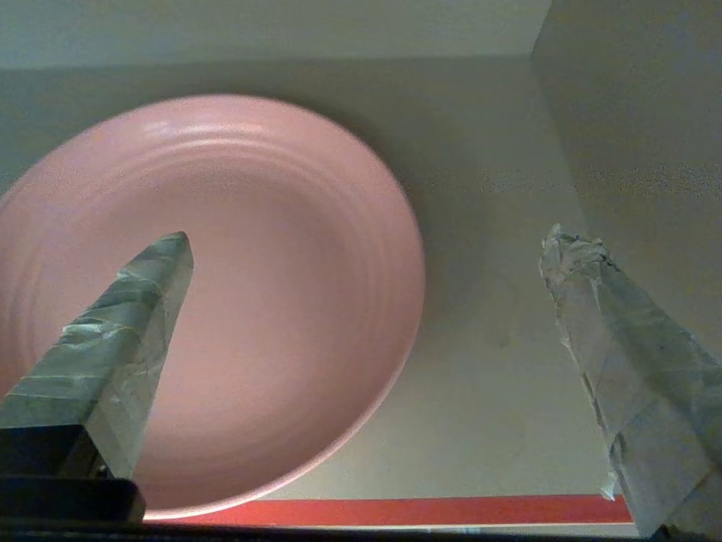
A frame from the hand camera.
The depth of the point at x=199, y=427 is 20 centimeters.
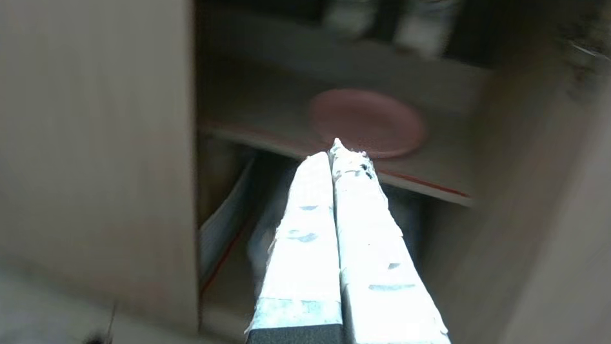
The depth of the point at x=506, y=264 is 45 centimeters.
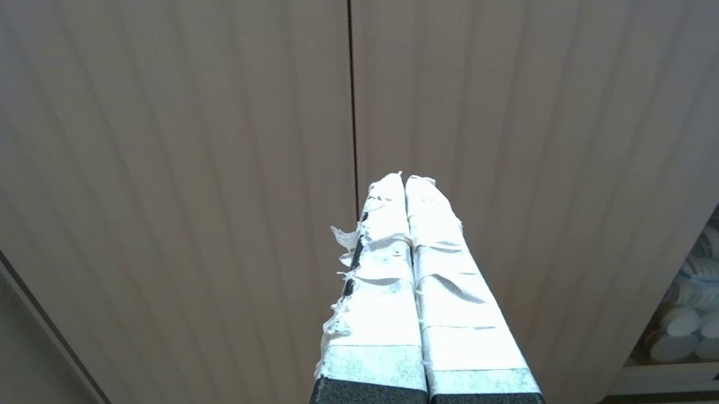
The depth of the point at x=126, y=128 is 42 centimeters.
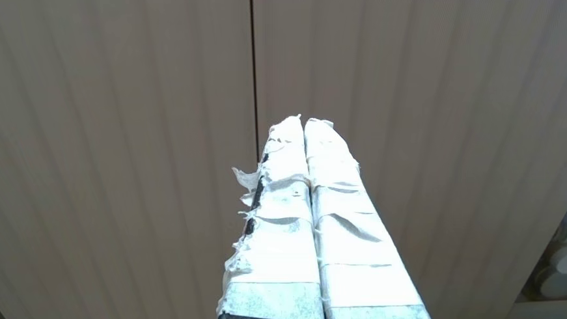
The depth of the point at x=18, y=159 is 47 centimeters.
